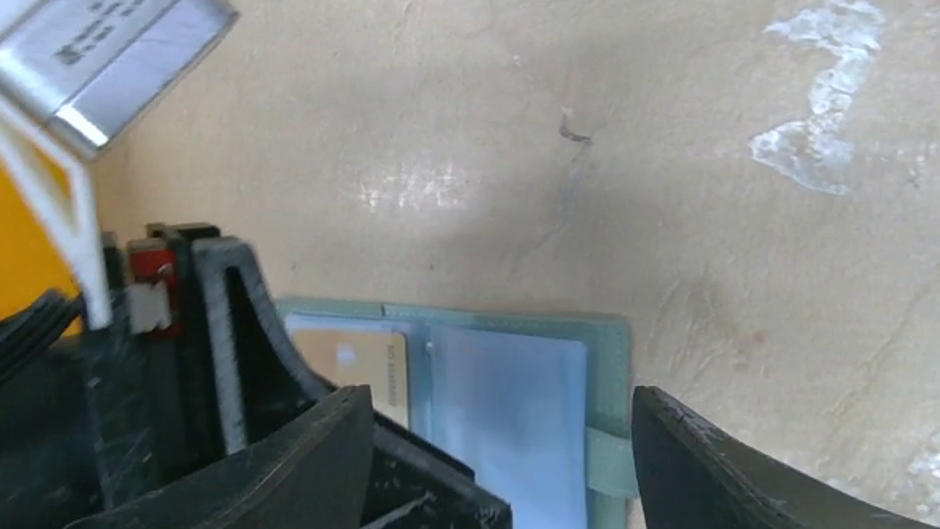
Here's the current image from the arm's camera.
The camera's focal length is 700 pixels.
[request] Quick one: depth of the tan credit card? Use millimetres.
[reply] About 285 mm
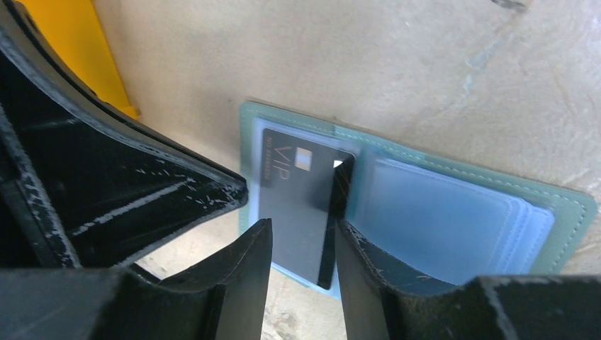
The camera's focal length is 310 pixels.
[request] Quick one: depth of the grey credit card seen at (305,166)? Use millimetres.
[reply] About 162 mm
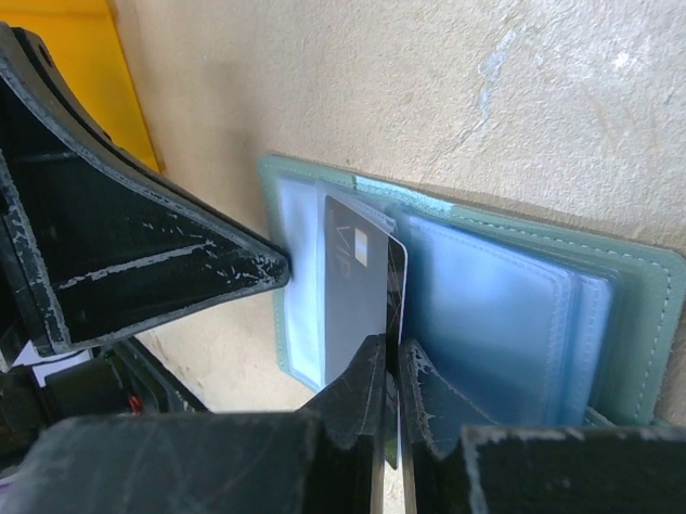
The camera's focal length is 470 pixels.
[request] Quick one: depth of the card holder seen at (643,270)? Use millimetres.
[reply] About 102 mm
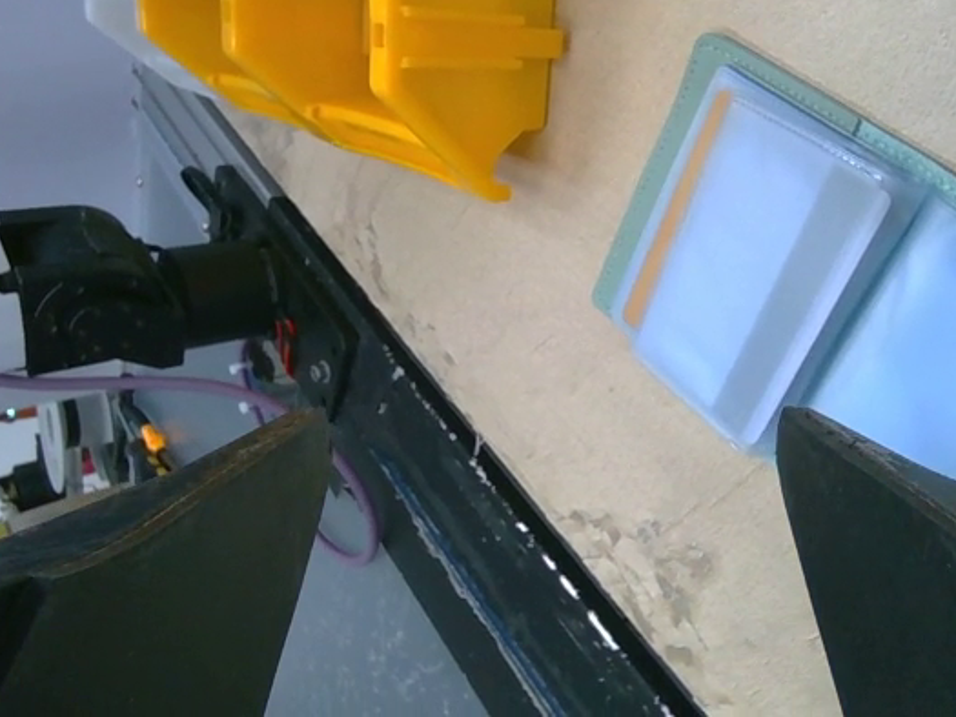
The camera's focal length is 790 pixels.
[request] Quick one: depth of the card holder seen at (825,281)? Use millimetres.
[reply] About 214 mm
